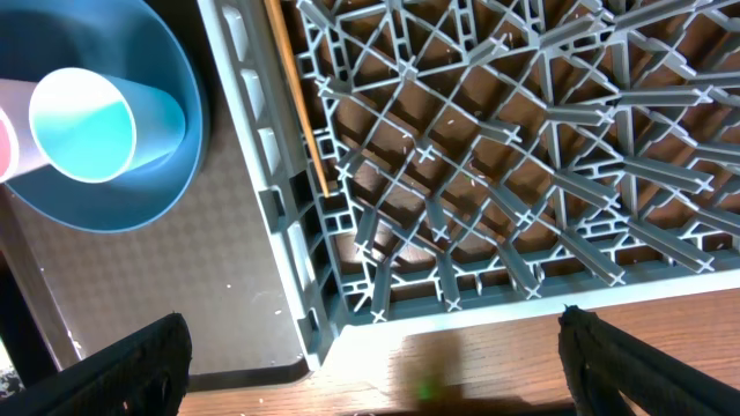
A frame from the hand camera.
1. how far is the pink cup from the camera along each axis (x right, y down, z forward)? give three numbers in centimeters.
(-24.6, -3.5, 26.5)
